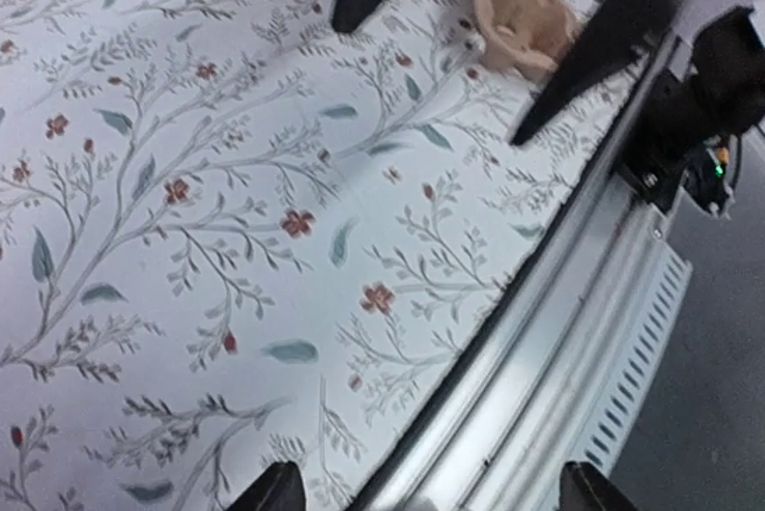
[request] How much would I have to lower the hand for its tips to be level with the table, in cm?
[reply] Around 15.6 centimetres
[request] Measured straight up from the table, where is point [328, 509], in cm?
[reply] Around 0.0 centimetres
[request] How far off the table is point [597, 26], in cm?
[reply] Around 17.9 centimetres
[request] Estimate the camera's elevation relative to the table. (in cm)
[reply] Around 25.4 centimetres
